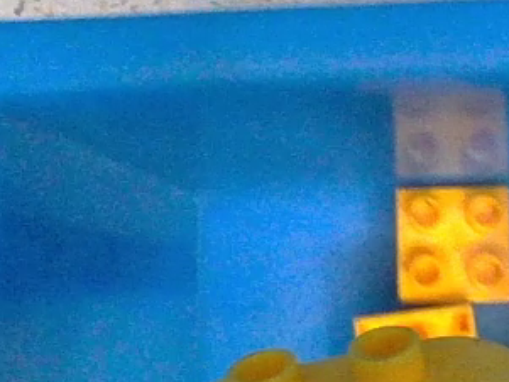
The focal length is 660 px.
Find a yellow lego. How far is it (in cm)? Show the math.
Location: (455, 232)
Opposite edges: (454, 189), (456, 300)
Size in the image = sqrt((456 - 454)**2 + (300 - 189)**2) = 111 px
True size ~ 3.1 cm
Distance = focal length * true size / size in the image = 660 * 3.1 / 111 = 18.4 cm
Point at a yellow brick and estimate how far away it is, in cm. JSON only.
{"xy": [437, 321], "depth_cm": 17.8}
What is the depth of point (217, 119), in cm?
12.0
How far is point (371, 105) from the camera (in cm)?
11.4
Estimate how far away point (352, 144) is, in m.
0.14
